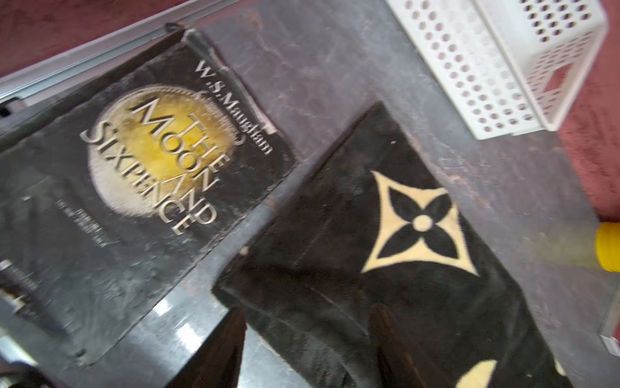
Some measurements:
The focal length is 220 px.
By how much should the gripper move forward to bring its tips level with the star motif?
5.6 inches
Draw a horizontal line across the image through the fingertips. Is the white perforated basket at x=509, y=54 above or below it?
above
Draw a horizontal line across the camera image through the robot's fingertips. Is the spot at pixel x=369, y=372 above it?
no
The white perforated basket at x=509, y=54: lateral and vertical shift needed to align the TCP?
right: 8.7 inches; up: 4.2 inches
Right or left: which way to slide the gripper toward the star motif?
right
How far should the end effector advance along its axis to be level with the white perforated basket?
8.4 inches
